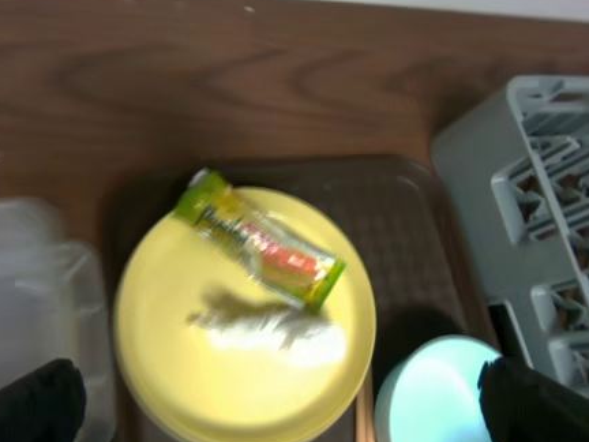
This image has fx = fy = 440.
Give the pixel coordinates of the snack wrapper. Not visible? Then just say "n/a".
(261, 242)
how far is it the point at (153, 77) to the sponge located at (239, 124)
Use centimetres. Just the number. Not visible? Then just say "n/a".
n/a
